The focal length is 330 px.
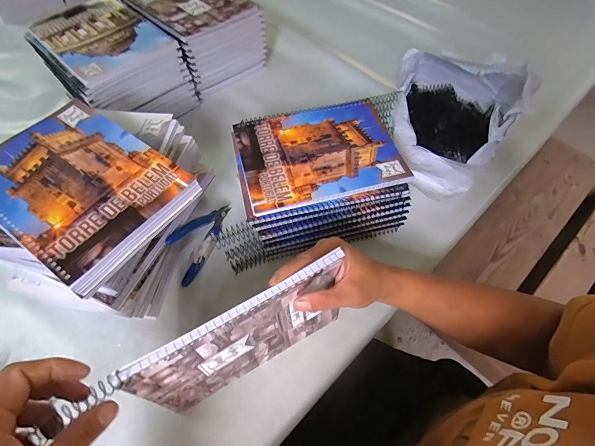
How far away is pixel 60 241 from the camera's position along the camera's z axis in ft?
0.958

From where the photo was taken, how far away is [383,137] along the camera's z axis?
1.410ft

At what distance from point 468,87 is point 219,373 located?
56.0 centimetres

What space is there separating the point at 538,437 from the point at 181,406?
29.6 centimetres

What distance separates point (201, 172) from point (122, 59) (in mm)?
215

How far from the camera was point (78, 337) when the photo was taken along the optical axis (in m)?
0.386

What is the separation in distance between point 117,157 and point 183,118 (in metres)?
0.257

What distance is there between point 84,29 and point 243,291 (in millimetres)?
472

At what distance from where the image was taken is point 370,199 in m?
0.390

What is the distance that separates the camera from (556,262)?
46.16 inches

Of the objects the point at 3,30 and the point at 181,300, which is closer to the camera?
the point at 181,300

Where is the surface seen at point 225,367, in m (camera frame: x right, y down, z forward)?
(-0.070, 0.141, 0.320)

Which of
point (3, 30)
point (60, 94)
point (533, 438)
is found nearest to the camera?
point (533, 438)

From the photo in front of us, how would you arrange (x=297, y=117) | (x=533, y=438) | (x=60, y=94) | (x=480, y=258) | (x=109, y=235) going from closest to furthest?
(x=533, y=438), (x=109, y=235), (x=297, y=117), (x=60, y=94), (x=480, y=258)

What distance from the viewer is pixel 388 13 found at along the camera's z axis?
0.739m

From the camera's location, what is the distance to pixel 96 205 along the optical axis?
0.312m

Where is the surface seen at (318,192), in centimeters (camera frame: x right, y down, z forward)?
(2.5, -3.6, 38.5)

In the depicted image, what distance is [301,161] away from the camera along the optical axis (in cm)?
41.1

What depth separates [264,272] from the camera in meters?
0.430

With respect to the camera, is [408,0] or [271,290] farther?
[408,0]

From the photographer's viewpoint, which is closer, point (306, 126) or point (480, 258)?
point (306, 126)

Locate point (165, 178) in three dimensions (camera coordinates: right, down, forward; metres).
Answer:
(-0.134, -0.045, 0.333)

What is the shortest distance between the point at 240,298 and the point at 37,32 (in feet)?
1.658
